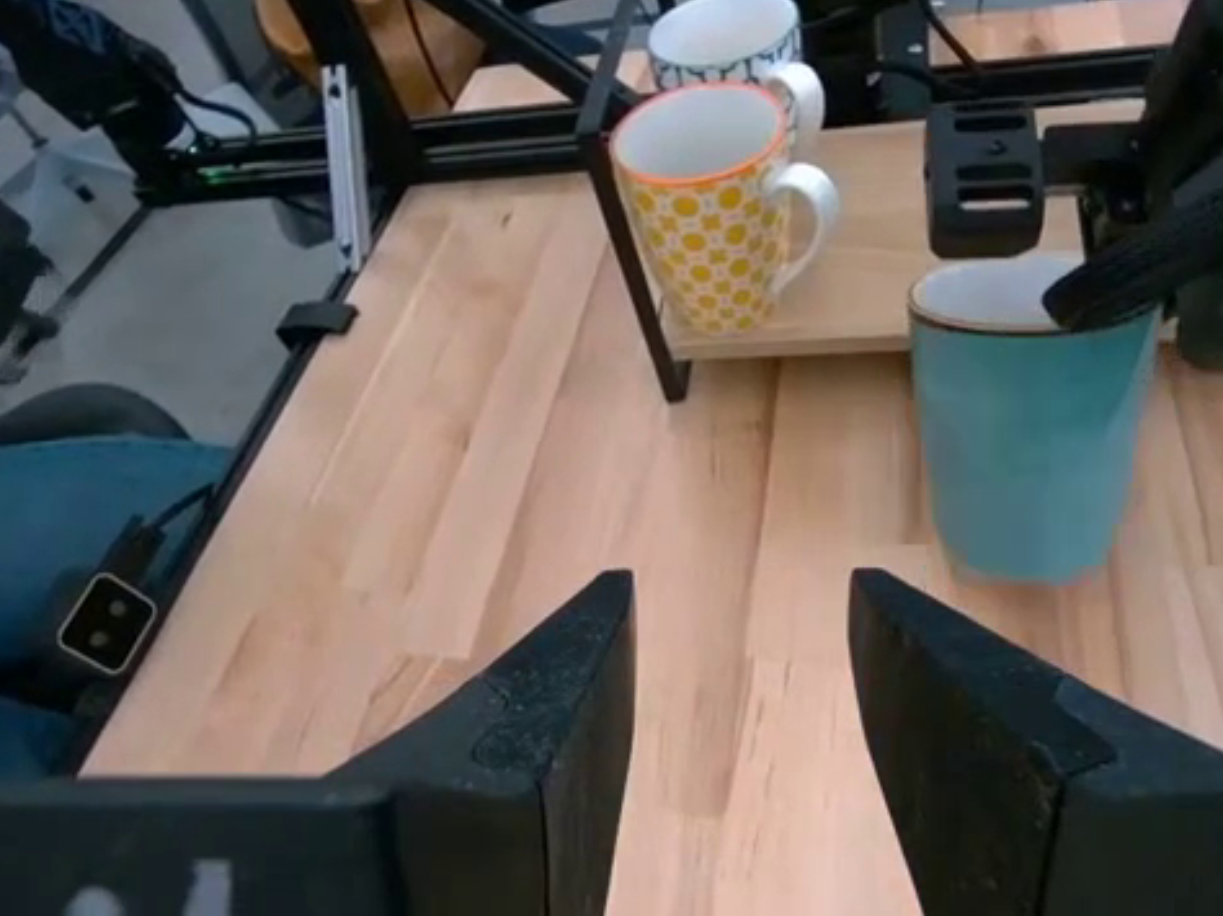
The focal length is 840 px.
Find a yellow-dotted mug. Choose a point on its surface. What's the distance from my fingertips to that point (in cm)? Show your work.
Where the fingertips would meet: pixel (754, 599), depth ≈ 10.9 cm
Yellow-dotted mug: pixel (721, 230), depth ≈ 39.2 cm
Ahead = object depth - fingertip depth = 39.2 - 10.9 = 28.3 cm
Right of the fingertips ≈ 1.2 cm
Down from the fingertips ≈ -12.3 cm
Straight-line distance = √(ahead² + right² + down²) = √(28.3² + 1.2² + (-12.3)²) = 30.9 cm
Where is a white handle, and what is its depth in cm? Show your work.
Position in the image: (795, 86)
Edges: (785, 63), (814, 140)
Span in pixels = √((814 - 785)² + (140 - 63)²) = 82 px
Real span ≈ 4.1 cm
Distance from the camera = focal length × real span / span in pixels = 840 × 4.1 / 82 = 42.0 cm
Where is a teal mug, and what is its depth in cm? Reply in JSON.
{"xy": [1030, 390], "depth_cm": 28.5}
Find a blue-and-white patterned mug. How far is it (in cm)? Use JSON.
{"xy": [726, 37], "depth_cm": 44.5}
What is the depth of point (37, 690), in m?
0.717
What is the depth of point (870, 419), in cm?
46.5
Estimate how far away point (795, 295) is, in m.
0.467
